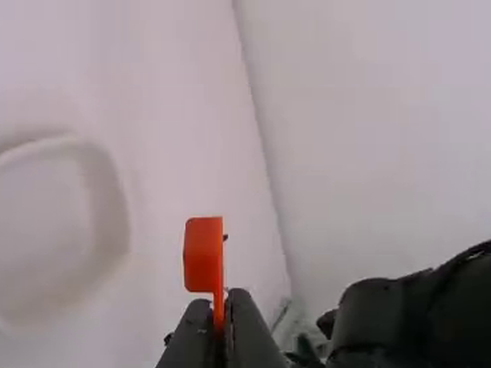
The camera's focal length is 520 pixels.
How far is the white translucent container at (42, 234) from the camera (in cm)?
43.5
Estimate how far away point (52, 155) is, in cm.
48.2
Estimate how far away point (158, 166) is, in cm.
67.3
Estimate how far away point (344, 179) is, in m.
0.97
